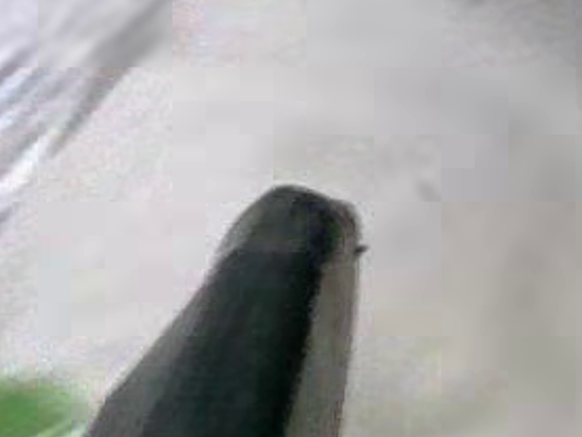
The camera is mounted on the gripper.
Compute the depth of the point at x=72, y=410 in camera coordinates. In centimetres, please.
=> 19.3 cm
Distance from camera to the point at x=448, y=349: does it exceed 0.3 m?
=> no
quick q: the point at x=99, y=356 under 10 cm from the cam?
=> no
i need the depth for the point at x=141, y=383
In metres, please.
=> 0.070 m
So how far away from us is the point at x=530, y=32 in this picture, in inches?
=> 13.1 in
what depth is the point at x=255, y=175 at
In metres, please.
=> 0.244 m
